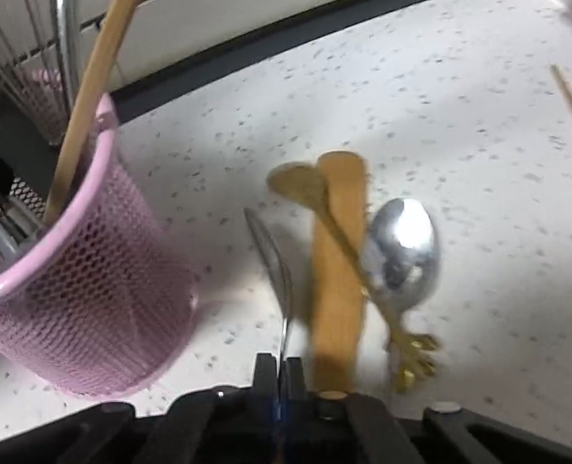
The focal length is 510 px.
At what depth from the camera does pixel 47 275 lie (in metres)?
0.123

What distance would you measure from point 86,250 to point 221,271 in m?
0.088

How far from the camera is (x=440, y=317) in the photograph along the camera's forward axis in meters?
0.191

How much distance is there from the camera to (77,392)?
0.186 meters

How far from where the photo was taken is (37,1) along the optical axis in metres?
0.199

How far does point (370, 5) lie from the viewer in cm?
29.8

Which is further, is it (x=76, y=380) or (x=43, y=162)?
(x=76, y=380)

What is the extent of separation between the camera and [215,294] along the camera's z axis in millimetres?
209

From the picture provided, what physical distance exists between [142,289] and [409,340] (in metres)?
0.099

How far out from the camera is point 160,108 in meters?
0.275

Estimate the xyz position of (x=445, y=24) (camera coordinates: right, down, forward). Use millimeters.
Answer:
(98, -128, 288)

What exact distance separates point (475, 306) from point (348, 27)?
0.188 meters

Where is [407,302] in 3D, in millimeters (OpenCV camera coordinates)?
(48, 28, 196)

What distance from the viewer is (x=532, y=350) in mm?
179

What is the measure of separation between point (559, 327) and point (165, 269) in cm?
15.4

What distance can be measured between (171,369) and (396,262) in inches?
3.89

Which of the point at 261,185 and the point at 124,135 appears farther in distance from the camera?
the point at 124,135

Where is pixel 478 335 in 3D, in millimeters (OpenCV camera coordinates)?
(74, 39, 185)

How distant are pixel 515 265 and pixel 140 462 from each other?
17.7 centimetres

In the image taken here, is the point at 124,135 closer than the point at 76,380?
No

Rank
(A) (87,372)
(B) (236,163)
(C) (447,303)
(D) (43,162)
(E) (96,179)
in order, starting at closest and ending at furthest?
(E) (96,179) < (D) (43,162) < (A) (87,372) < (C) (447,303) < (B) (236,163)

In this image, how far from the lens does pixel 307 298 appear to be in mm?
202

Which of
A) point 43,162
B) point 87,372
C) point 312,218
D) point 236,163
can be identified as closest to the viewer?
point 43,162
